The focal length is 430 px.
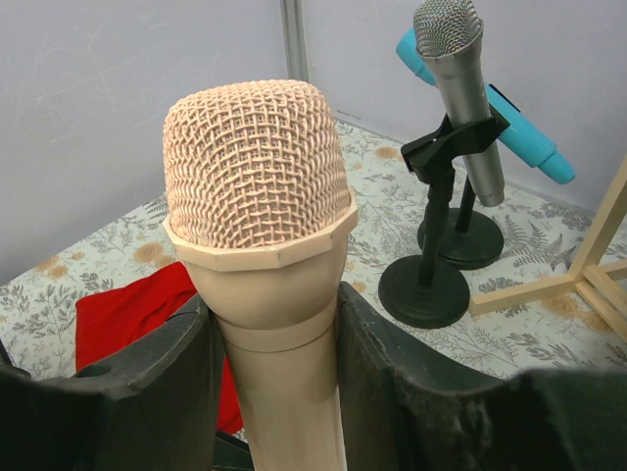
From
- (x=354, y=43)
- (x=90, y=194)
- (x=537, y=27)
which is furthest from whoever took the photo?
(x=354, y=43)

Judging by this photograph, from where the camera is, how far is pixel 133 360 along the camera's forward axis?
7.9 centimetres

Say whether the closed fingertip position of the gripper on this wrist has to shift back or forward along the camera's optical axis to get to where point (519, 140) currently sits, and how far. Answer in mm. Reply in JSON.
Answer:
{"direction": "forward", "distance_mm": 312}

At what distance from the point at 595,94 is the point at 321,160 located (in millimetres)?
614

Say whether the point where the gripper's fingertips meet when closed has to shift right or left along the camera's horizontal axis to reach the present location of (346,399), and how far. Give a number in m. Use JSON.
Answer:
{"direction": "right", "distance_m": 0.021}

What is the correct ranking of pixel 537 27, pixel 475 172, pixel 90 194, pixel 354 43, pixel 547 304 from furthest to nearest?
pixel 354 43 → pixel 90 194 → pixel 537 27 → pixel 547 304 → pixel 475 172

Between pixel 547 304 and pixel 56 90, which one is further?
pixel 56 90

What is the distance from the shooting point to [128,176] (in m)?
0.736

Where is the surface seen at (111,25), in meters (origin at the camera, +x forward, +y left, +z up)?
(0.608, 0.301, 0.313)

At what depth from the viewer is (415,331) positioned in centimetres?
50.8

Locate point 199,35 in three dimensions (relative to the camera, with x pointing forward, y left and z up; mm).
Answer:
(719, 198, 344)

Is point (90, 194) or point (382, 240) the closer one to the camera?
point (382, 240)

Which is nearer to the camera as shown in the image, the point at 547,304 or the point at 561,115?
the point at 547,304

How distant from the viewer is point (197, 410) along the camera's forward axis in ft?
0.304

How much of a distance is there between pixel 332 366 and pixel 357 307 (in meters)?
0.024

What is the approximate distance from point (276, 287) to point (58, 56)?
2.135ft

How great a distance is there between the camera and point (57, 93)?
0.594 m

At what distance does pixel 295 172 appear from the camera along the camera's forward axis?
0.096 m

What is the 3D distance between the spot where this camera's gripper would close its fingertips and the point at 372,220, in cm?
51.9

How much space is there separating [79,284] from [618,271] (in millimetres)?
712

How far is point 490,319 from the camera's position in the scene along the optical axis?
51.4 centimetres

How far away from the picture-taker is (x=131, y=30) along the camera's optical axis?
0.633 metres

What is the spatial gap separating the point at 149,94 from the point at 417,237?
19.54 inches

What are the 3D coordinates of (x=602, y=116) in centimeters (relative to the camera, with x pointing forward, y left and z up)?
(57.8, -37.5, 15.5)

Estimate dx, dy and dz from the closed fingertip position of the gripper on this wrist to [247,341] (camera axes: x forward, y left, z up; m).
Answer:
(-0.036, 0.005, -0.008)

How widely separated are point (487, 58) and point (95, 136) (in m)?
0.614

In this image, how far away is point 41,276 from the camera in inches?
24.20
